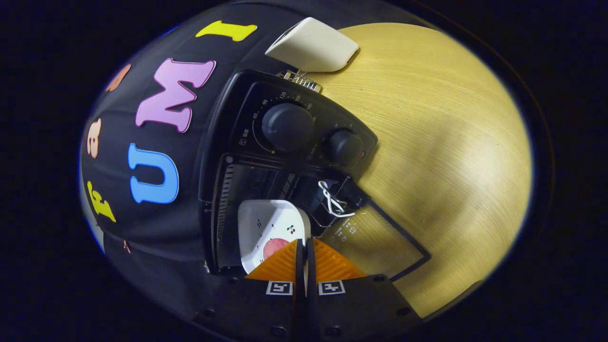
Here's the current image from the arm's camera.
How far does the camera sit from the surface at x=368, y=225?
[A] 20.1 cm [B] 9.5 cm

[A]

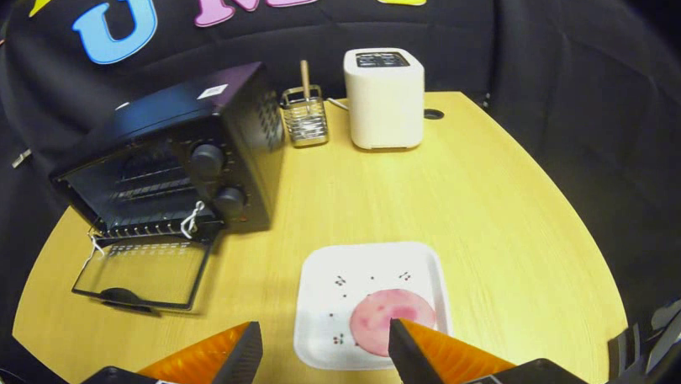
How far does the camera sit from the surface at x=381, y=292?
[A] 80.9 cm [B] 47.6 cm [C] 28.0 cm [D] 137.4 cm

[C]

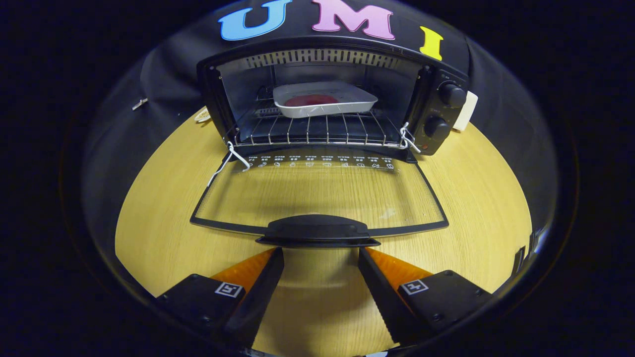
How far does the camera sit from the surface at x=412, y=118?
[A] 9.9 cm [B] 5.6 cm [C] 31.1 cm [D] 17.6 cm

[D]

